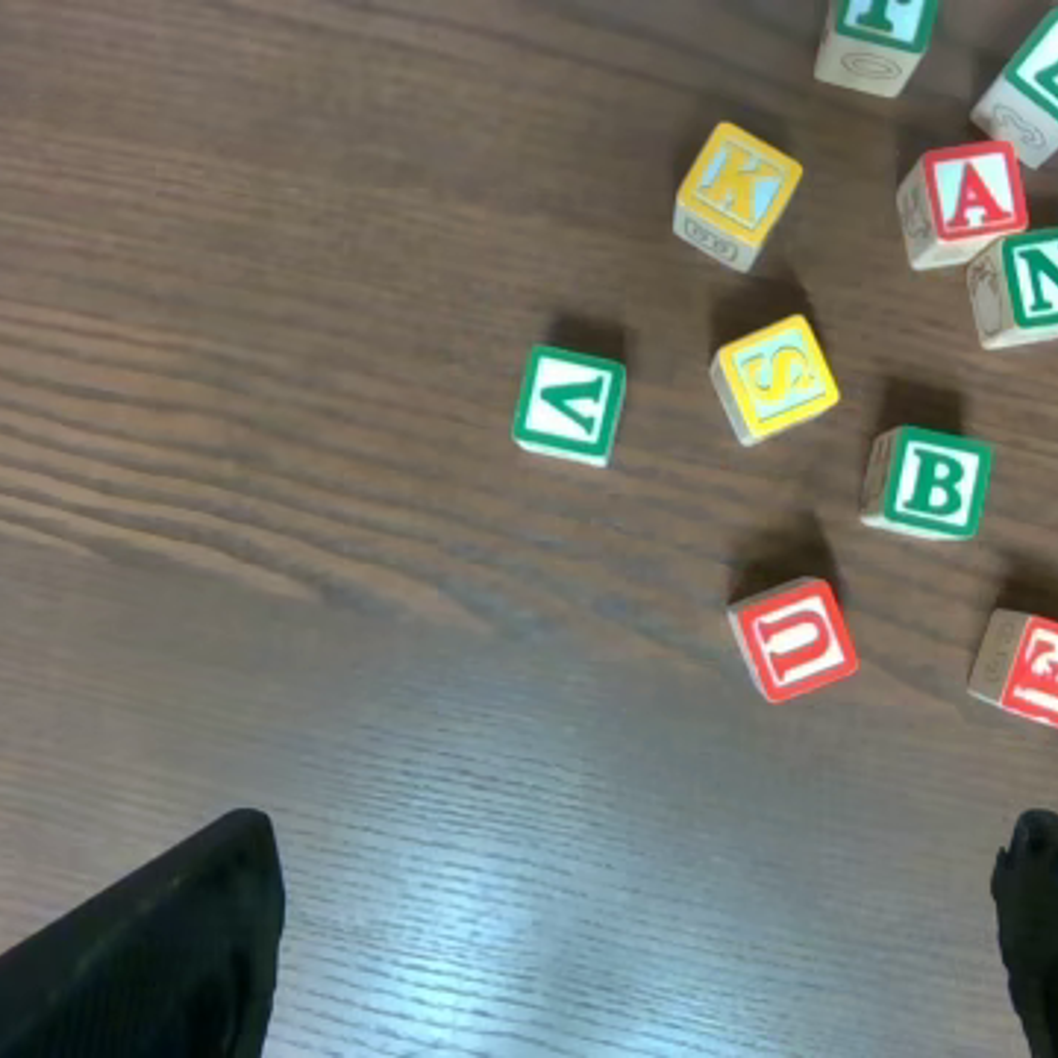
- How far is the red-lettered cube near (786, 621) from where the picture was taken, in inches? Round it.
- 12 in
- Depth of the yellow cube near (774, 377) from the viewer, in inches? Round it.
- 12 in
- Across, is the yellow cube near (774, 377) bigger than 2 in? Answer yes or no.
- no
